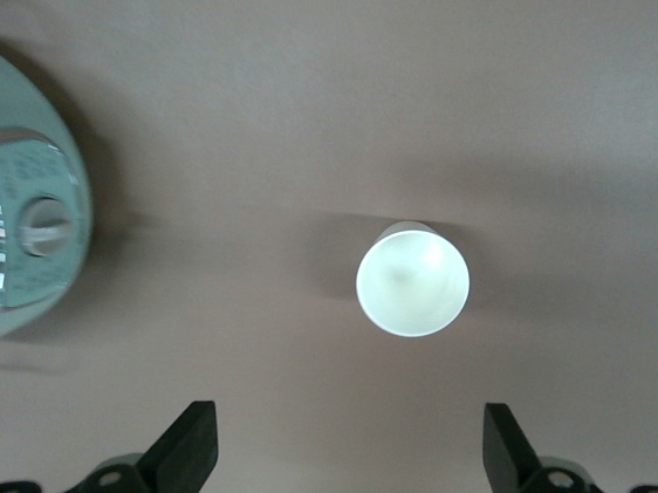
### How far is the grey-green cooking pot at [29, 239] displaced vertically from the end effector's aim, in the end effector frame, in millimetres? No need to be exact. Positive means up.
+61

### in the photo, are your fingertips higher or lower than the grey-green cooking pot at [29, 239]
lower

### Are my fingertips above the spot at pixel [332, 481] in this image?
yes

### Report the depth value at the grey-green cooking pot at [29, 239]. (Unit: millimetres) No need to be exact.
290

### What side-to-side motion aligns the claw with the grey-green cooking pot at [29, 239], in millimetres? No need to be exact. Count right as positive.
-215

